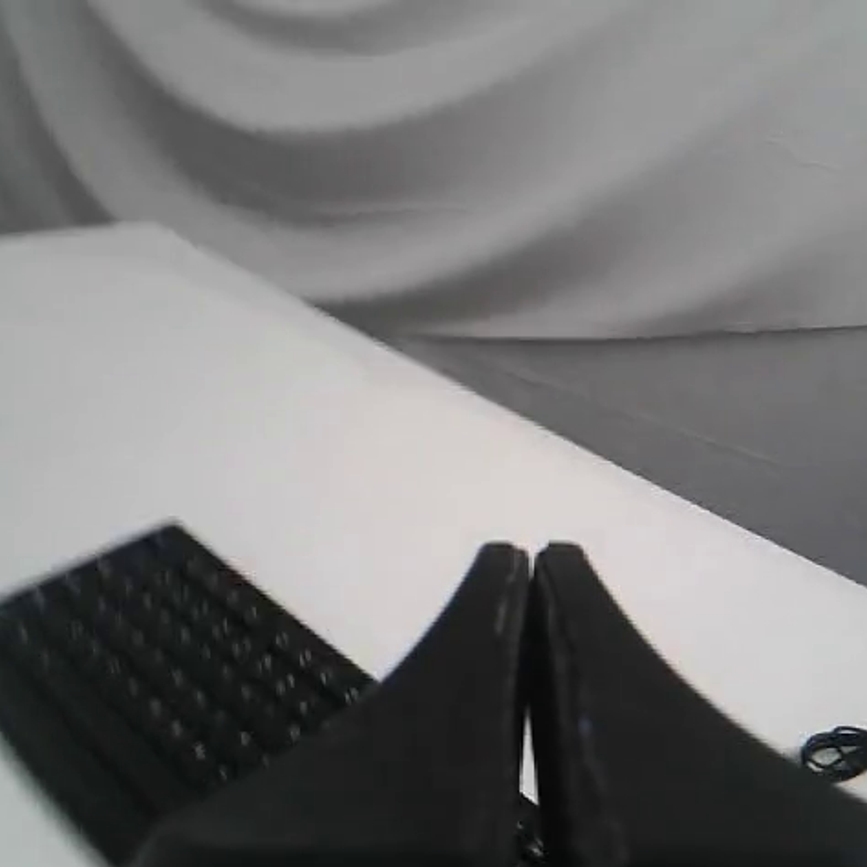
The keyboard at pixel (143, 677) is positioned to the gripper's left.
Depth-wise, along the approach, the keyboard lies in front of the fingers by 11.8 in.
To bring the jaws onto the keyboard vertically in the wrist view, the gripper should travel 9.1 in down.
